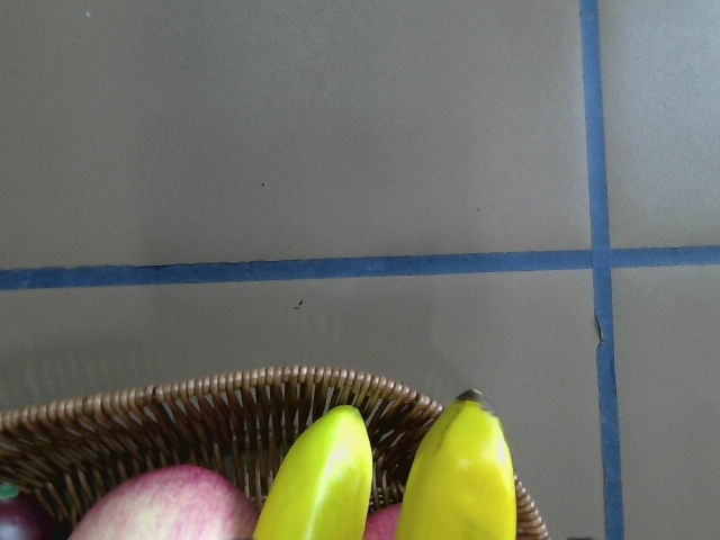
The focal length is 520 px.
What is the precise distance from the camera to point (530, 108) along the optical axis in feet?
0.900

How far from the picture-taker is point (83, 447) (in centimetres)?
22.6

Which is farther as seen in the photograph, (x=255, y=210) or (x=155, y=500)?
(x=255, y=210)

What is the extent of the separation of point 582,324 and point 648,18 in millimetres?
171

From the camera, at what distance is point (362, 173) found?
0.868 ft

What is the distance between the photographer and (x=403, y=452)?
0.241m

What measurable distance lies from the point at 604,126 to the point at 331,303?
0.569ft

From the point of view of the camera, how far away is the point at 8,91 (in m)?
0.250

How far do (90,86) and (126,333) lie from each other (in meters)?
0.122

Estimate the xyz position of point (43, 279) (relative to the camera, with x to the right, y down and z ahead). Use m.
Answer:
(-0.152, 0.005, 0.247)

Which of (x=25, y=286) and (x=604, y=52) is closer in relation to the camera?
(x=25, y=286)

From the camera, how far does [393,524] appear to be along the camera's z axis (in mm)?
206

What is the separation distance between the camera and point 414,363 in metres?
0.262

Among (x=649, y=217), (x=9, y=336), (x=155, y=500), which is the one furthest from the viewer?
(x=649, y=217)

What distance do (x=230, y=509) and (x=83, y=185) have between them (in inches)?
6.50

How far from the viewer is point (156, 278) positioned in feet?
0.828

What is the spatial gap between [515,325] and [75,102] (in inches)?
9.66

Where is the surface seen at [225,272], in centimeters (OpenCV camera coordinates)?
(-6.7, 0.2, 25.6)

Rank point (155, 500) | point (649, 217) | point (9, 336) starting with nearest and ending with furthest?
point (155, 500) < point (9, 336) < point (649, 217)

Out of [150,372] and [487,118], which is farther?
[487,118]

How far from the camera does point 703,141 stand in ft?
0.929

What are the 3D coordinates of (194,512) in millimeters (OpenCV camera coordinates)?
(-61, 89, 190)

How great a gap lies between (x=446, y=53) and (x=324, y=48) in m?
0.063
